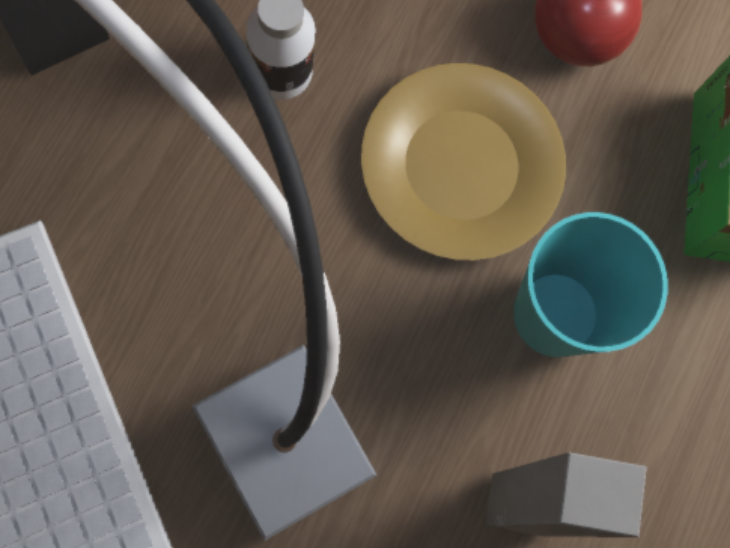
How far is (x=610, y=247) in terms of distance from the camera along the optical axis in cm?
73.5

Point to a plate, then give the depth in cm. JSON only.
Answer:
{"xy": [464, 161], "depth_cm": 81.5}

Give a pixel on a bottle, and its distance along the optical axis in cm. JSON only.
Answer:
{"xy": [282, 42], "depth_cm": 74.1}

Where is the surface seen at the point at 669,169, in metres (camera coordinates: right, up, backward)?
(0.228, 0.078, -0.830)

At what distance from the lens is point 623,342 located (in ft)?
2.253

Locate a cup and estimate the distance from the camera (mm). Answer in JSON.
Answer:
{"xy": [590, 288], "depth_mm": 793}

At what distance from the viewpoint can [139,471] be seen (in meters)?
0.740

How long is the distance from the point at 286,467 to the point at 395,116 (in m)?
0.266

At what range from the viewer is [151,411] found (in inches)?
29.98

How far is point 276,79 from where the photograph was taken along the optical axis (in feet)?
2.567

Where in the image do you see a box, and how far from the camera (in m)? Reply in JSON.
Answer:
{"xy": [569, 497], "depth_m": 0.559}

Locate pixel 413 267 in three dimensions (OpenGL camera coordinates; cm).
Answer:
(3.5, 0.5, -79.8)

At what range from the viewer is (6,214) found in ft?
2.575

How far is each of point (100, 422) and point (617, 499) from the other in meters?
0.353

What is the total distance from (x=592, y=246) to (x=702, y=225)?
0.097 metres

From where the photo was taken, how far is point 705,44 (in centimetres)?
85.6

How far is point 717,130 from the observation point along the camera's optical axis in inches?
30.74

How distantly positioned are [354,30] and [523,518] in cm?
39.0
